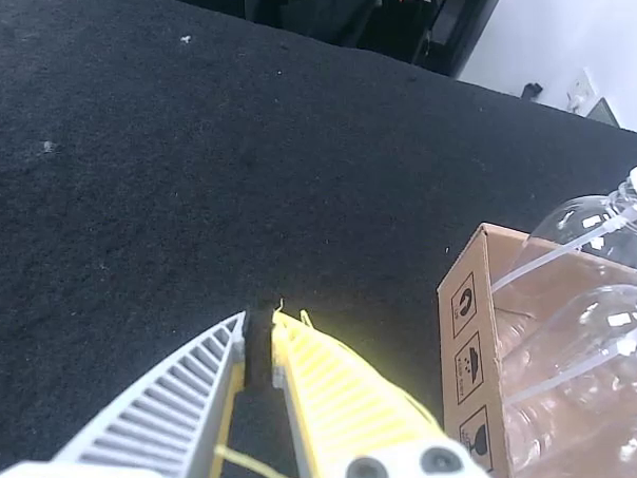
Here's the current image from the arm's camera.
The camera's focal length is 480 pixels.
Q1. Where along the depth axis is the point at (139, 310), counting from the camera?
A1. I'd say 0.222 m.

Q2. Which of the two, the point at (407, 294) or the point at (340, 428), is further from the camera?
A2. My answer is the point at (407, 294).

Q3. What distance separates the point at (429, 37) from the camera?
A3. It's 1.988 m away.

Q4. Along the viewing direction, how far away is the point at (94, 130)?
A4. 0.288 m from the camera.

Q5. Is the point at (549, 271) farther from the camera than the point at (575, 193)?
A5. Nope

Q6. how far is it the point at (139, 310) to the point at (407, 294)
A6. Somewhere around 0.139 m.

